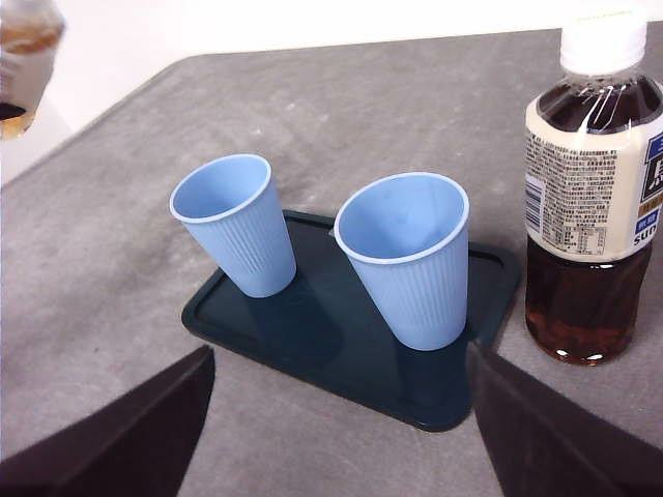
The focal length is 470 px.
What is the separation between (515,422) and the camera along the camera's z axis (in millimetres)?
94

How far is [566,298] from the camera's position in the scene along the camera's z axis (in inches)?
10.38

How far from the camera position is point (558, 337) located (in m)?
0.291

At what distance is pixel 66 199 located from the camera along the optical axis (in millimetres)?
662

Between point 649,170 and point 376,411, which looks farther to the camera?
point 376,411

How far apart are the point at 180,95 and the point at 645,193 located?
783mm

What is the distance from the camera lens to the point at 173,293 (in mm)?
456

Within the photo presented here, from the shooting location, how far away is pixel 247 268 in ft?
1.246

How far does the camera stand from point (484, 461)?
0.276 meters

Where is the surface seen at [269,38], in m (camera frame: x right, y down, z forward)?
(-0.125, -0.373, 0.840)

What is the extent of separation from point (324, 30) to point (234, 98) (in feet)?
0.626

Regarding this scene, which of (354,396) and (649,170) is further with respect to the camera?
(354,396)

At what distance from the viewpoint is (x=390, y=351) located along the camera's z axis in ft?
1.114

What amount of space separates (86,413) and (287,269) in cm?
19.9

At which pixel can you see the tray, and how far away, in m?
(312,343), 0.364 m

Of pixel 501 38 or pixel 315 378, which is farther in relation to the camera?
pixel 501 38

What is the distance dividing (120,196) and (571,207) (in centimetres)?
57.3

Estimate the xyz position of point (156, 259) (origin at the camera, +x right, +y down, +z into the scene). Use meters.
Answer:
(-0.196, 0.013, 0.502)
